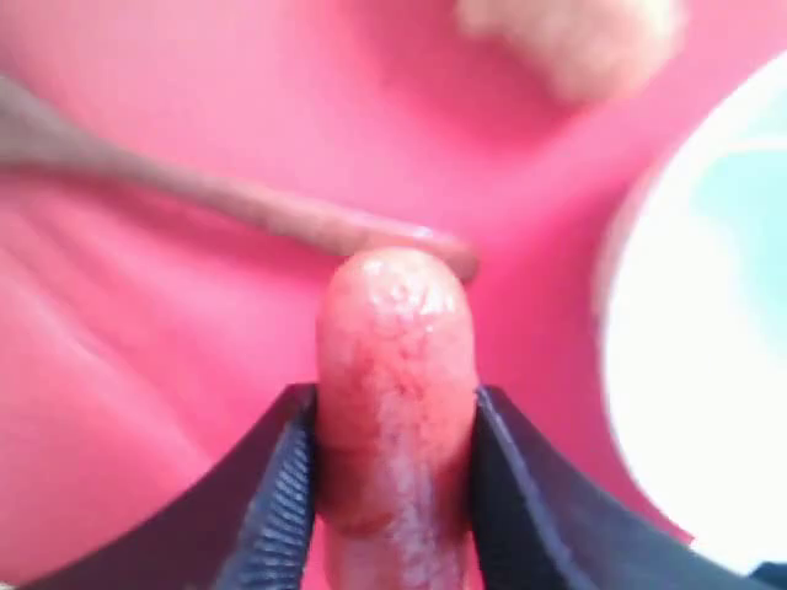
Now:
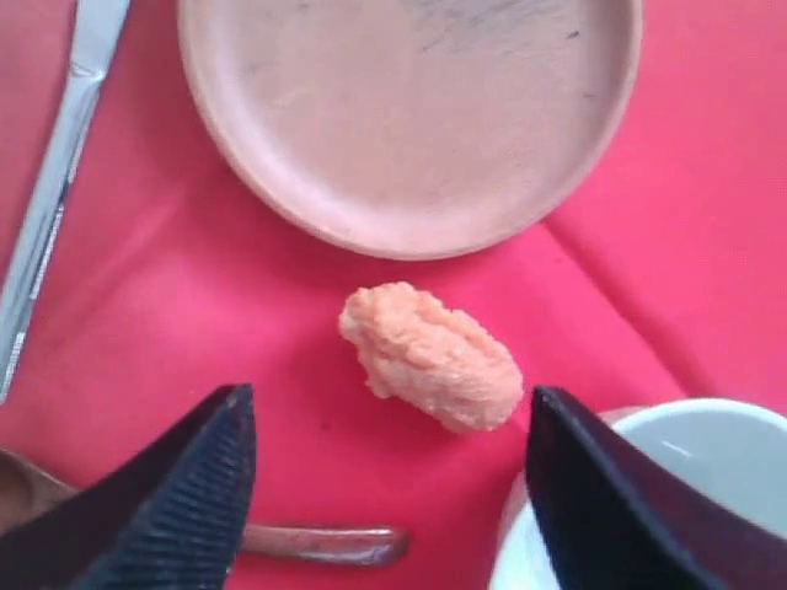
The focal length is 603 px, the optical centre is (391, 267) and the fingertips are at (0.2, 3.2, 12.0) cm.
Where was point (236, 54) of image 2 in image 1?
out of view
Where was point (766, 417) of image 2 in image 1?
out of view
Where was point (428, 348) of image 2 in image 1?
out of view
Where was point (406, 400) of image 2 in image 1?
[514, 30]
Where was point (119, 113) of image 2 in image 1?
out of view
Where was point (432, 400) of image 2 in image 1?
[559, 16]
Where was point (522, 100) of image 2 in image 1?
out of view
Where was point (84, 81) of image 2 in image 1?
out of view
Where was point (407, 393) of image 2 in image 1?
[521, 11]
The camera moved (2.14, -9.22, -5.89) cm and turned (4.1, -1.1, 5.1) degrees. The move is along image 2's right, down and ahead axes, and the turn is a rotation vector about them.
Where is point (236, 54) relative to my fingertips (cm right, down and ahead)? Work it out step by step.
Same point in image 1: out of view, so can't triangulate
Depth by eye ≈ 18.9 cm
Right of the camera = (x − centre x) × depth ÷ focal length = (236 − 391) × 18.9 ÷ 603 = -4.9 cm
Down from the camera = (y − centre y) × depth ÷ focal length = (54 − 267) × 18.9 ÷ 603 = -6.7 cm
From the fingertips = (right, down, depth) − fingertips = (-4.9, -6.7, 18.9) − (0.2, 3.2, 12.0) = (-5.1, -9.9, 6.9) cm
Between the fingers? no
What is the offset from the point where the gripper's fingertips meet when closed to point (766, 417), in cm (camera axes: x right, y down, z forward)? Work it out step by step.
Same point in image 1: out of view, so can't triangulate
Depth by eye ≈ 18.4 cm
Right of the camera ≈ 11.3 cm
Down from the camera ≈ 4.5 cm
From the fingertips = (right, down, depth) − fingertips = (11.3, 4.5, 18.4) − (0.2, 3.2, 12.0) = (11.1, 1.3, 6.4) cm
Between the fingers? no
